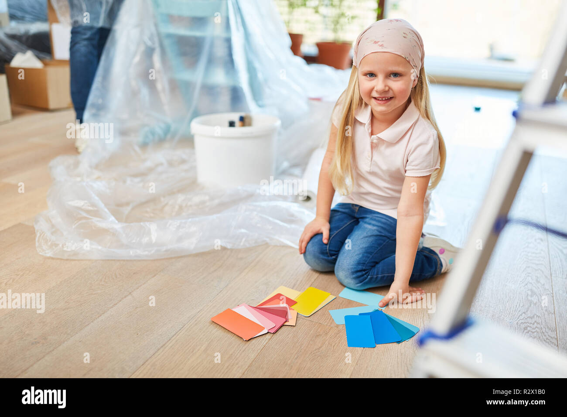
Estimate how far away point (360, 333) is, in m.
0.958
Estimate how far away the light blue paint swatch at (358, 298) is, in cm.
109.6
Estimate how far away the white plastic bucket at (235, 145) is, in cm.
160.4
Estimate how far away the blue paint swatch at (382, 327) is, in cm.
96.9
